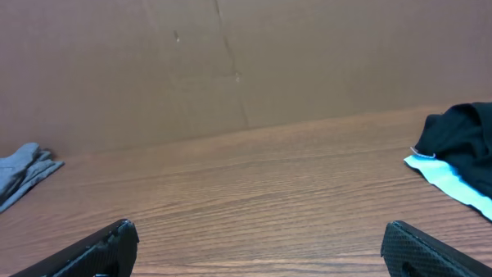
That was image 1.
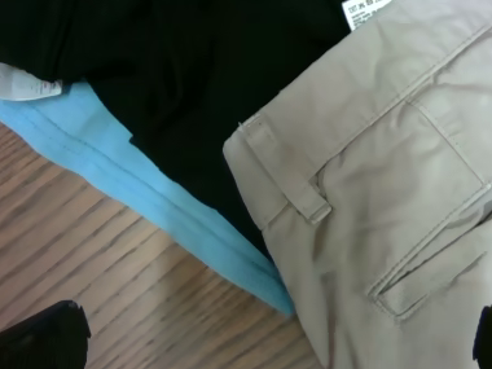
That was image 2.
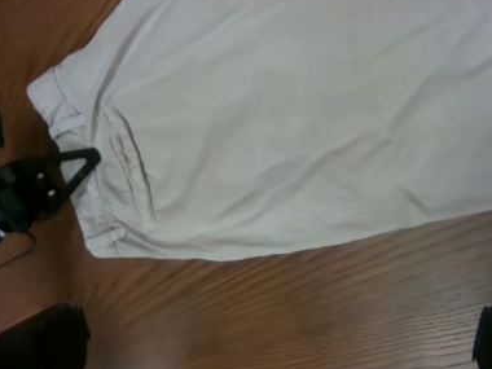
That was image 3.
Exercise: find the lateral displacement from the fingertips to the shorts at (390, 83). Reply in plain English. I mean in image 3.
Just about 83 mm to the right.
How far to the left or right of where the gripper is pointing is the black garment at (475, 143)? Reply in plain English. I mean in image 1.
That's 290 mm to the right.
